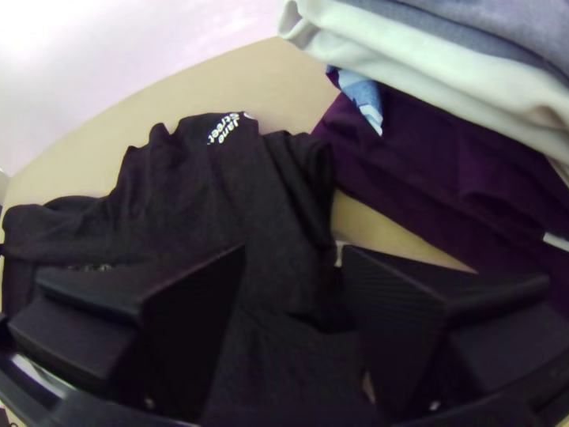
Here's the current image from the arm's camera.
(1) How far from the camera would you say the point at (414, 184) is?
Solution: About 5.8 in.
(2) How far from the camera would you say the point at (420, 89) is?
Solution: About 4.1 in.
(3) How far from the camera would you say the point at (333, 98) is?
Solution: About 9.2 in.
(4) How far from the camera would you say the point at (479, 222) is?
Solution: About 5.1 in.
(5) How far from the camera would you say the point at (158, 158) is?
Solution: About 9.5 in.
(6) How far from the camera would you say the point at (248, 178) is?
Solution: About 7.7 in.
